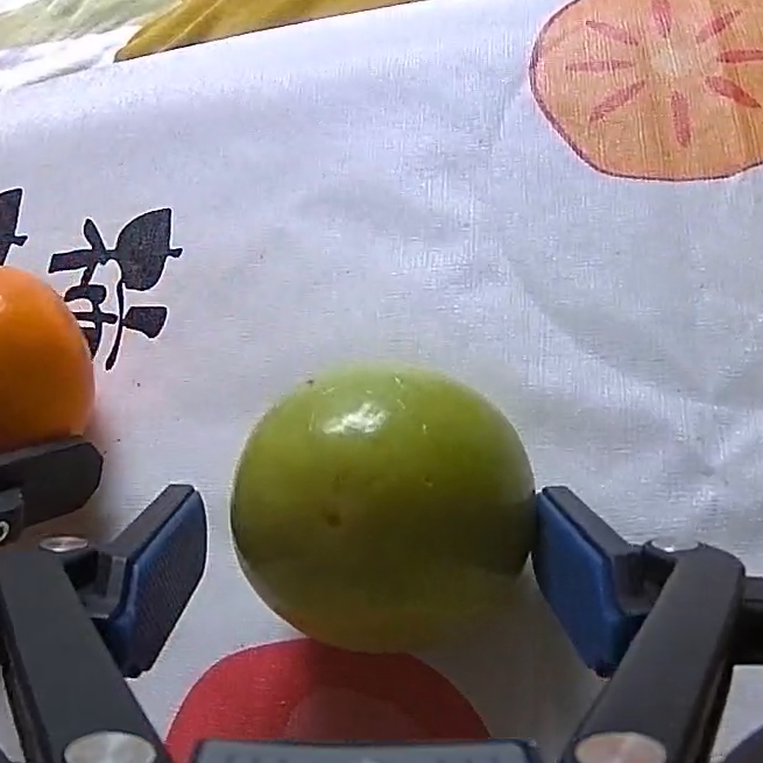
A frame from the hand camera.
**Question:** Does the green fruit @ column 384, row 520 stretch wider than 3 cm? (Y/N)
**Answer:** Y.

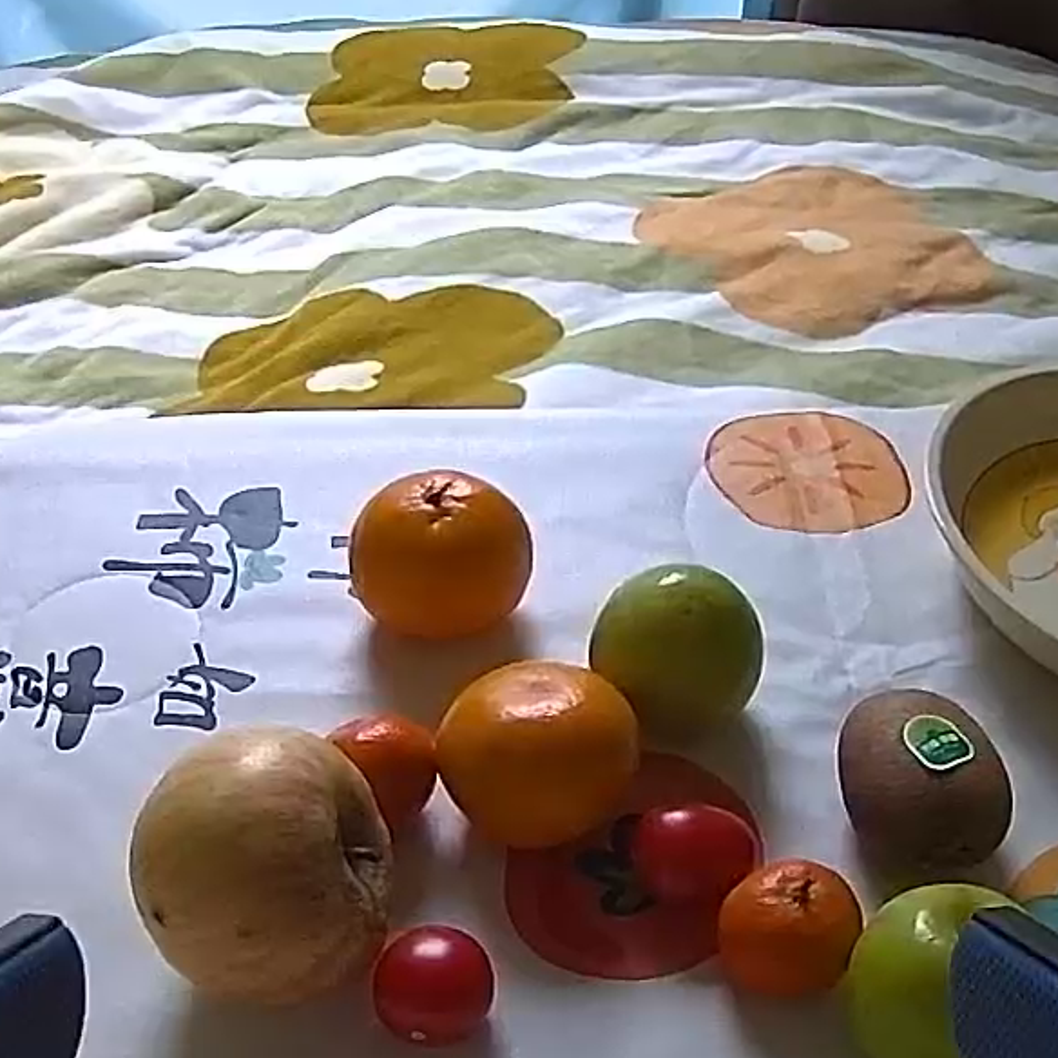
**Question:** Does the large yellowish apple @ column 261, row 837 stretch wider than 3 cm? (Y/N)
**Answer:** Y.

